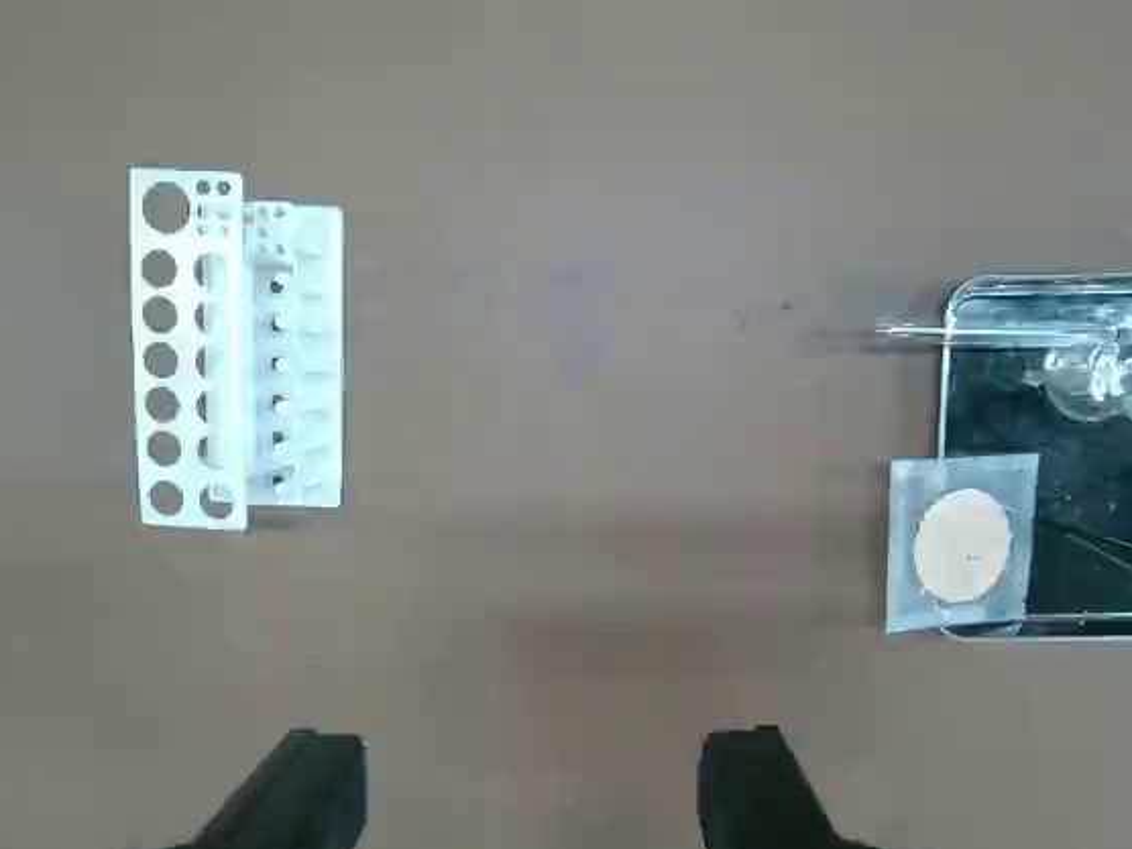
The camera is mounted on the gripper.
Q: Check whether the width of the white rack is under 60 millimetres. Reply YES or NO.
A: NO
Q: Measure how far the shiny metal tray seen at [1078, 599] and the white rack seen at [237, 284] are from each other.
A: Around 632 millimetres
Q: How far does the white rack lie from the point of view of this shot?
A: Around 484 millimetres
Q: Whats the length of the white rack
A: Around 221 millimetres
